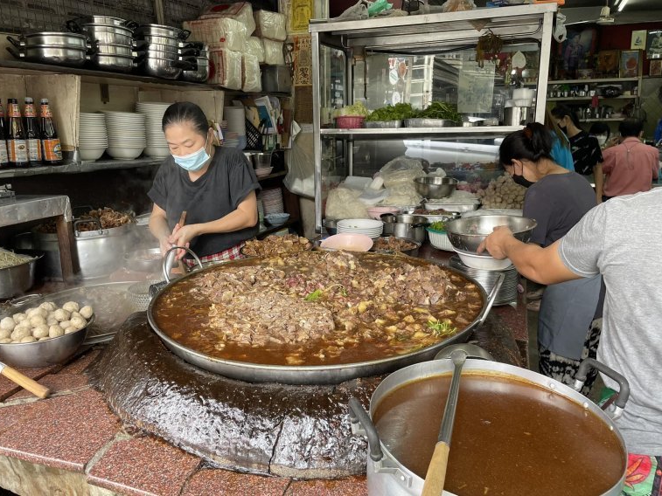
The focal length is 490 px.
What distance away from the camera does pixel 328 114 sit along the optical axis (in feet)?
17.4

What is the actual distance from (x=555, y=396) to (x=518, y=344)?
4.01ft

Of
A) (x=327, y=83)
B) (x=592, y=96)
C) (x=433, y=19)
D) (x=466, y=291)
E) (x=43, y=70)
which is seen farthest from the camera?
(x=592, y=96)

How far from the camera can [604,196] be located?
861 centimetres

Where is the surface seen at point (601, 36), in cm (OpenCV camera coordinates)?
(704, -553, 1288)

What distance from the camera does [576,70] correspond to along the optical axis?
41.4 feet

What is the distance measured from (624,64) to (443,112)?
1040cm

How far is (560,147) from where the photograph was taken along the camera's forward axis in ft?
14.8

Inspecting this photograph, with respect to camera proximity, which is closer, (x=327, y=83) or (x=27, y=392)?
(x=27, y=392)

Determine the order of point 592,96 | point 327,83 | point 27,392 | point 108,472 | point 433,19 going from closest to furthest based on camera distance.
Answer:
point 108,472
point 27,392
point 433,19
point 327,83
point 592,96

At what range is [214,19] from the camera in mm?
5117

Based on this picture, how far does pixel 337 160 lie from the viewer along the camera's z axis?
18.6 feet

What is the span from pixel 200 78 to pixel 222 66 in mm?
594

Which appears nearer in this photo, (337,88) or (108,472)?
(108,472)

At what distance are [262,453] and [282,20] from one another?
5859 mm

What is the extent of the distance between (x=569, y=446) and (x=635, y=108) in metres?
13.7

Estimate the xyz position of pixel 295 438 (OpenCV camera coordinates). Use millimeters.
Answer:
(-112, 593, 1523)

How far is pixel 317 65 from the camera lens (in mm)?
4823

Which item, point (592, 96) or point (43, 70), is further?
point (592, 96)

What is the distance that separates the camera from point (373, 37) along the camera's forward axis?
17.9 feet

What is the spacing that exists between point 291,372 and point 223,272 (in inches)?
42.4

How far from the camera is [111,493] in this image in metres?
1.59

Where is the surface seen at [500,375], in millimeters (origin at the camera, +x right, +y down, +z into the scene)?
(491, 369, 1429)
